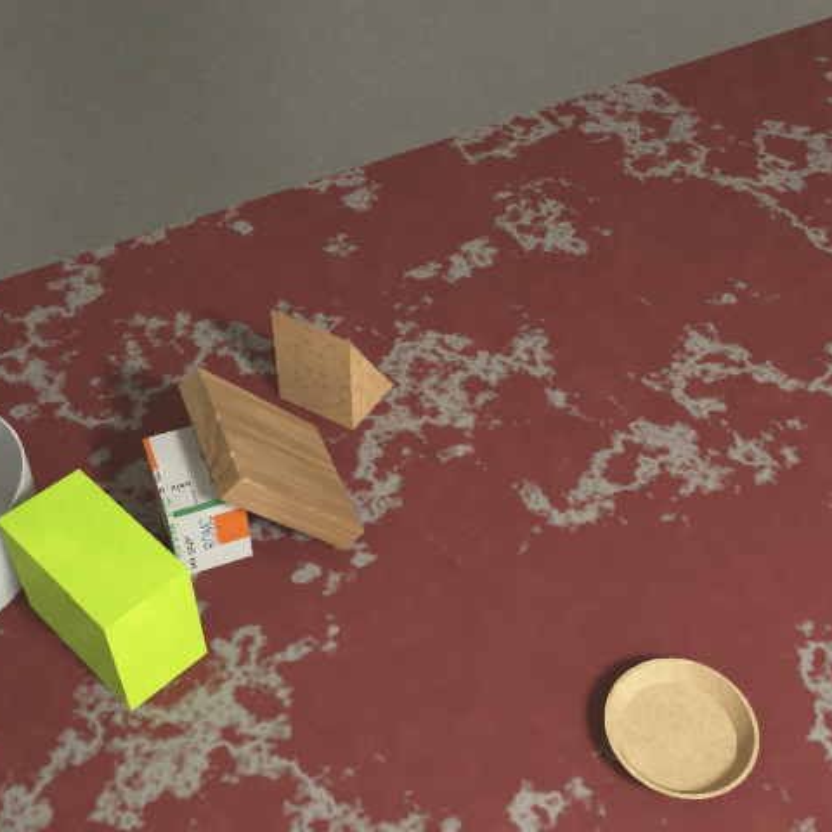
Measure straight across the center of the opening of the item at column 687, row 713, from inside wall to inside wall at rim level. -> Approximately 5 cm.
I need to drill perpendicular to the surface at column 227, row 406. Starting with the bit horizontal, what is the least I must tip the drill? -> Approximately 42 degrees.
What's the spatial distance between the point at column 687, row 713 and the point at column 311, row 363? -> Approximately 23 cm.
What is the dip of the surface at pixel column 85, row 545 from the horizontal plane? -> Approximately 0 degrees.
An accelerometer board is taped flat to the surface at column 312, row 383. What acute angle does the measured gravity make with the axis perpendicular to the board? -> Approximately 90 degrees.
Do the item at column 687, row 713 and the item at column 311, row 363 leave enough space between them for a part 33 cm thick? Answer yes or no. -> No.
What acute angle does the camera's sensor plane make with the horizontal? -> Approximately 44 degrees.
